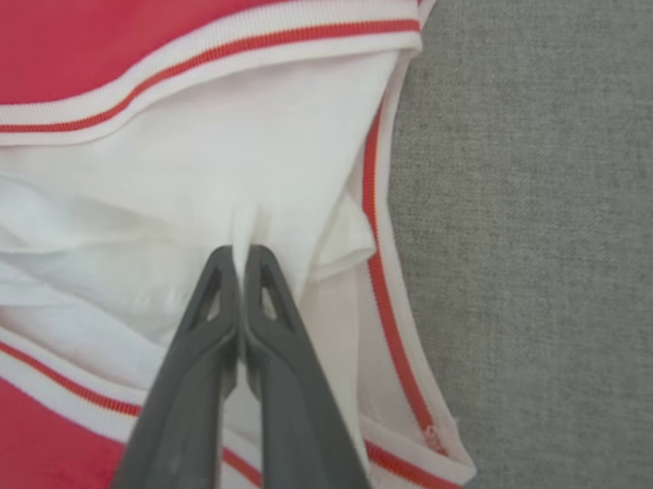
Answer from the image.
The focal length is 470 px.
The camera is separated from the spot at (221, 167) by 12 cm.
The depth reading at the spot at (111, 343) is 11 cm.
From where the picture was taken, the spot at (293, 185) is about 11 cm away.
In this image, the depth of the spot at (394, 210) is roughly 13 cm.
